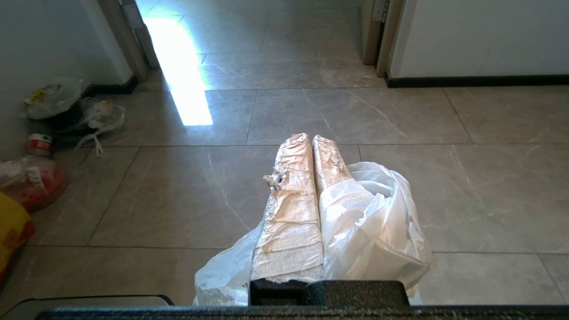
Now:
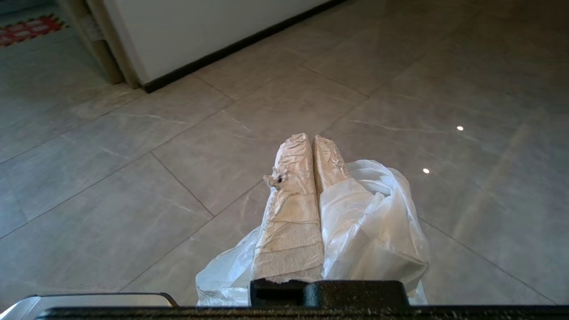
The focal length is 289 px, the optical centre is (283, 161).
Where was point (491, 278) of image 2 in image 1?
[488, 218]
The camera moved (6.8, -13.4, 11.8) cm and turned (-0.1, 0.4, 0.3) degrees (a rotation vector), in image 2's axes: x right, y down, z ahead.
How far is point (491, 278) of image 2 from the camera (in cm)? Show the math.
Match in image 1: (488, 218)
Lens distortion: small
With the camera's turn undone = (488, 218) rotated by (0.1, -0.4, -0.3) degrees = (485, 216)
Shift in y = 216 - 278 = -62 px
Pixels from centre = 216 - 161 = 55 px
Depth = (focal length · move down - pixels from centre · move ahead) / shift = (289 · (-13.4) - 55 · 11.8) / (-62) = (-3872.6 - 649) / (-62) = -4521.6 / (-62) = 72.9 cm
